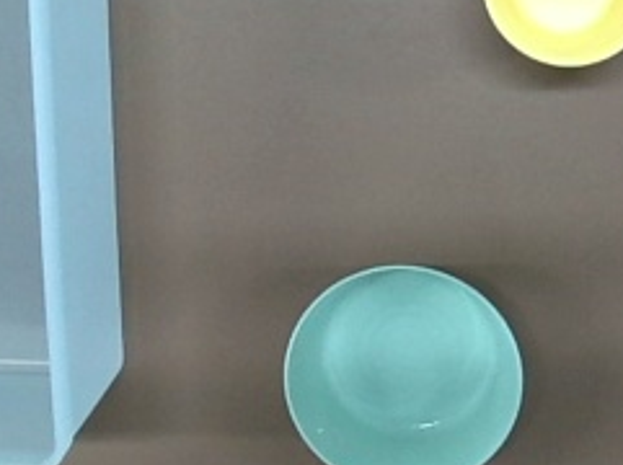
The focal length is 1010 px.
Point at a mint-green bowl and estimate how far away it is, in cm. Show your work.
Position in the image: (399, 370)
Edges: (285, 379), (520, 379)
Size in pixels = 520 − 285 = 235 px
Actual size ≈ 12.2 cm
Depth = focal length × actual size / size in pixels = 1010 × 12.2 / 235 = 52.4 cm
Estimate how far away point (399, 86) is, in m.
0.518
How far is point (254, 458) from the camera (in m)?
0.556
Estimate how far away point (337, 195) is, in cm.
52.9
